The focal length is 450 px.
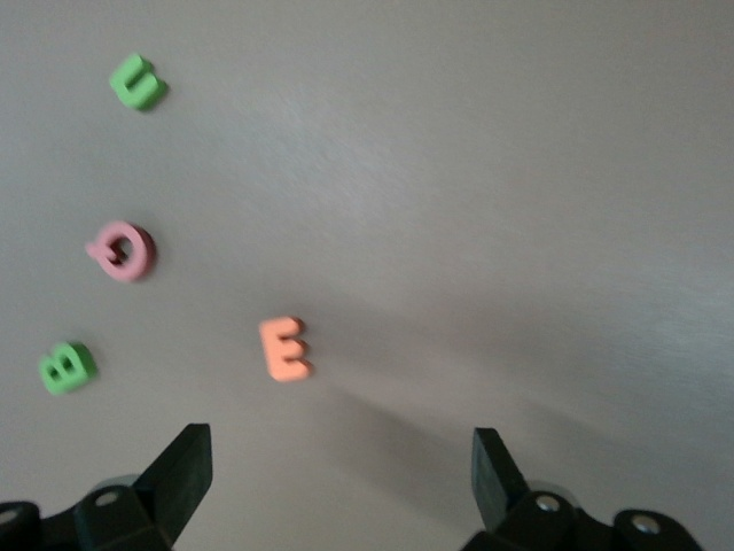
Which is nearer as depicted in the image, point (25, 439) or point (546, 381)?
point (546, 381)

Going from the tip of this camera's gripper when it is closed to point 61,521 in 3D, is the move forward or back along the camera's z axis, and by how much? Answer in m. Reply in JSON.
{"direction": "back", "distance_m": 0.061}

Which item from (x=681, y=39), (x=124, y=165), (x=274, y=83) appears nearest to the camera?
(x=681, y=39)

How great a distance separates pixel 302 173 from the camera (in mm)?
233

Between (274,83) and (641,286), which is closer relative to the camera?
(641,286)

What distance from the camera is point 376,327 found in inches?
9.07

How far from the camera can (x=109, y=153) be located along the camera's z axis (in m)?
0.256

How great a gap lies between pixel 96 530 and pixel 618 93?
0.243 m

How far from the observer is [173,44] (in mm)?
243

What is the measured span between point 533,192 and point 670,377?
10.6cm

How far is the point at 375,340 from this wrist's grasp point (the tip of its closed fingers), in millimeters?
75

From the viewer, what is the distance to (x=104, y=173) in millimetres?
257

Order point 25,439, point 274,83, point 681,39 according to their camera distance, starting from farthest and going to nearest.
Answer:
point 25,439
point 274,83
point 681,39

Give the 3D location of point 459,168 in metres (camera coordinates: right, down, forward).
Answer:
(0.043, -0.055, 0.216)

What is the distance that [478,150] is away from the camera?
8.42 inches

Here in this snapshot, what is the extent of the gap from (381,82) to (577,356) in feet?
0.540

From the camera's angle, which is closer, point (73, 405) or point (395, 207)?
point (395, 207)

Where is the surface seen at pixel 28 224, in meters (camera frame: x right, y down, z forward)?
(-0.211, -0.034, 0.271)

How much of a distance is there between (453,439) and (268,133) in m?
0.186

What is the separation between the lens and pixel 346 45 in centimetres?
22.3

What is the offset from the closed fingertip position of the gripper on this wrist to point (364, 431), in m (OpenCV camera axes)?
(0.007, 0.018, 0.071)

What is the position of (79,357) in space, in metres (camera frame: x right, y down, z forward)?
(-0.173, 0.046, 0.261)

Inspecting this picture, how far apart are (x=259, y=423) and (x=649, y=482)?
0.199 m

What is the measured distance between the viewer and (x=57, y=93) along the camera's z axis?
0.852 ft

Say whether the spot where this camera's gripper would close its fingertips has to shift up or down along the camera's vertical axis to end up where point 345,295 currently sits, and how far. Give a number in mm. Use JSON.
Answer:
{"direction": "up", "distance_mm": 54}

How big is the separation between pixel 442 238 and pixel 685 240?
0.109m

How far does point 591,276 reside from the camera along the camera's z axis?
20.7cm
